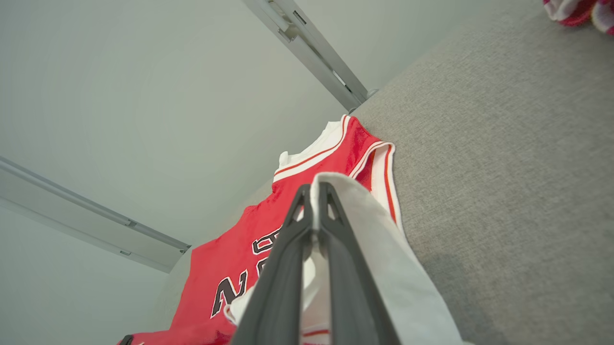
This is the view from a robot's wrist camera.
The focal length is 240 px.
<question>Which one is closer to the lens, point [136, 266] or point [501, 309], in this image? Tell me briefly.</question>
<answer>Point [501, 309], by the look of it.</answer>
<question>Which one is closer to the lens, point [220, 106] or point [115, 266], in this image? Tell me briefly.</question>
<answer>Point [220, 106], by the look of it.</answer>
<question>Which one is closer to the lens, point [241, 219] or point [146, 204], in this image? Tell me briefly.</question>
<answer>Point [241, 219], by the look of it.</answer>
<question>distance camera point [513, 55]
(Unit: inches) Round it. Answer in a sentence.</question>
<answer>That's 7 inches.</answer>
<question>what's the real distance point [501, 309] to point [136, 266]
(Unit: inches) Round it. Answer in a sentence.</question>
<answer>It comes to 46 inches.</answer>
